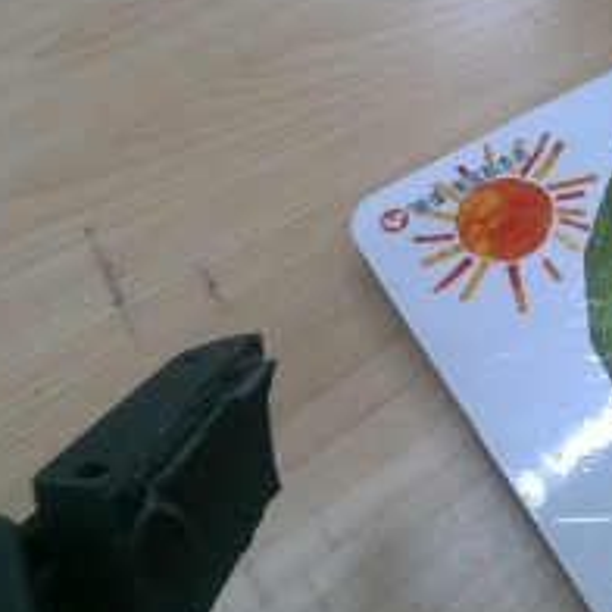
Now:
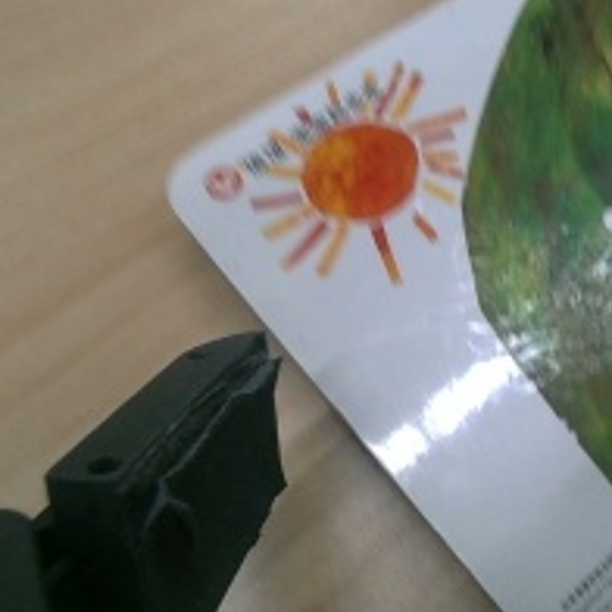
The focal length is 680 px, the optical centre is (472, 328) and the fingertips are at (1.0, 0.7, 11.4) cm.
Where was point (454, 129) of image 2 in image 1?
[585, 190]
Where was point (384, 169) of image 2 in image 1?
[523, 219]
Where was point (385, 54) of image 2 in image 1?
[535, 126]
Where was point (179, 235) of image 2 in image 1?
[357, 260]
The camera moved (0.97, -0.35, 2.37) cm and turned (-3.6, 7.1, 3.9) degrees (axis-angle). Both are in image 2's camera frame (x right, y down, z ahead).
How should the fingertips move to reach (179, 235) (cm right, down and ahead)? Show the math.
In image 1: (357, 260)
Lens distortion: small
With the camera's turn undone = (357, 260) rotated by (3.6, -7.1, -3.9) degrees = (261, 225)
Shift in x = 261 - 179 = 82 px
Pixels from centre = 261 - 472 = -211 px
Depth = (focal length * move right - pixels from centre * move ahead) / shift = (680 * 0.97 - (-211) * 2.37) / 82 = (659.6 - (-500.07)) / 82 = 1159.67 / 82 = 14.1 cm
Right of the camera = (x - centre x) * depth / focal length = (179 - 472) * 14.1 / 680 = -6.1 cm
Down from the camera = (y - centre y) * depth / focal length = (235 - 328) * 14.1 / 680 = -1.9 cm
From the fingertips = (right, down, depth) - fingertips = (-6.1, -1.9, 14.1) - (1.0, 0.7, 11.4) = (-7.1, -2.6, 2.7) cm
Is that point where the fingertips would close? no
